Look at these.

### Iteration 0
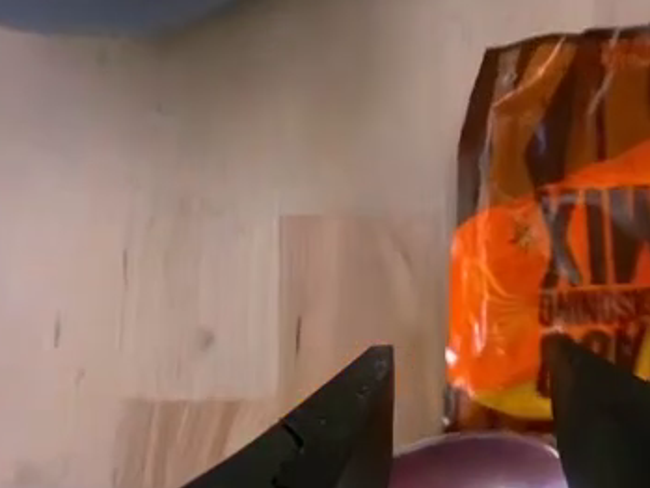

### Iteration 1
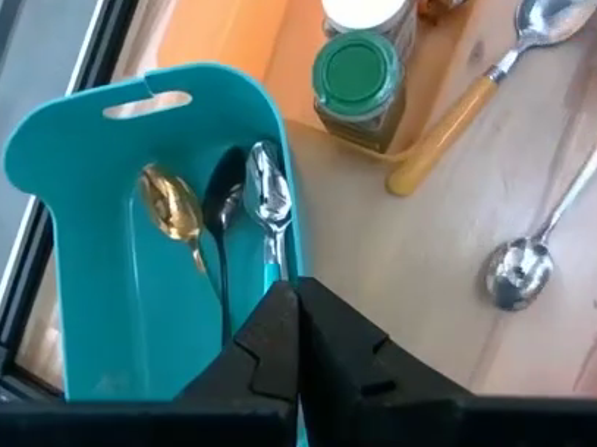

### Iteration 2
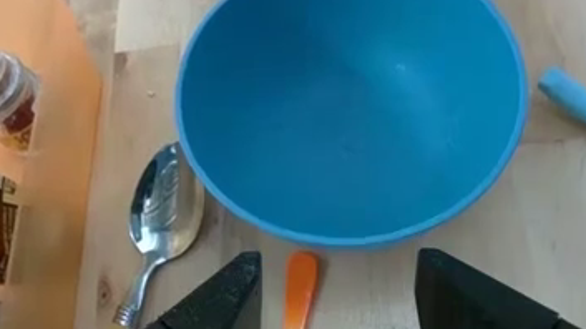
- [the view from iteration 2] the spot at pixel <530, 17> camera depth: 319 mm
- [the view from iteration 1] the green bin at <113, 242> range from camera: 363 mm
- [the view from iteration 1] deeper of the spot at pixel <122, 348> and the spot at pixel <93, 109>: The spot at pixel <122, 348>
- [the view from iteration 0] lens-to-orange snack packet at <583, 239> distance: 128 mm
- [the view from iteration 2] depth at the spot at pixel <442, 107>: 279 mm
